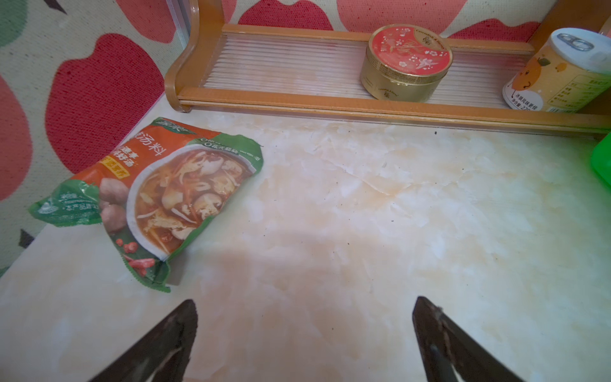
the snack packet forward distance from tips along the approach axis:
8.3 centimeters
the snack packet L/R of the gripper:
left
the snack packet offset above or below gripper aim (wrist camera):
1.3 centimeters up
